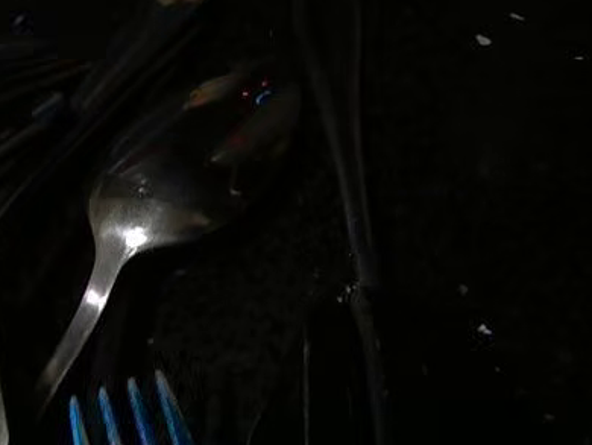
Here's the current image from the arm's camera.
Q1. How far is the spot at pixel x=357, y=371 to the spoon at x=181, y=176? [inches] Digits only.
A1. 2.3

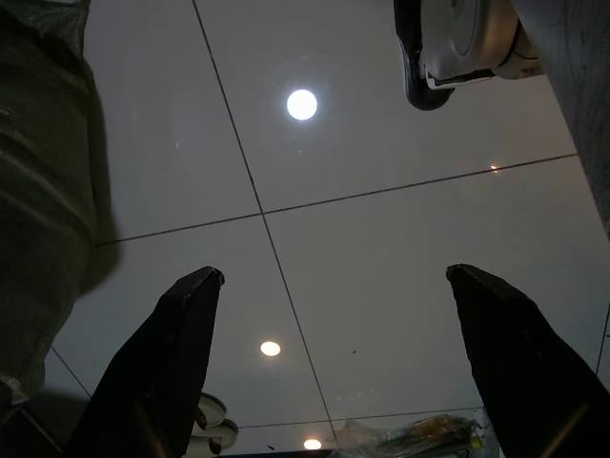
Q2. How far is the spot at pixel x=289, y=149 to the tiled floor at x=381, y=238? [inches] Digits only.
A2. 9.0

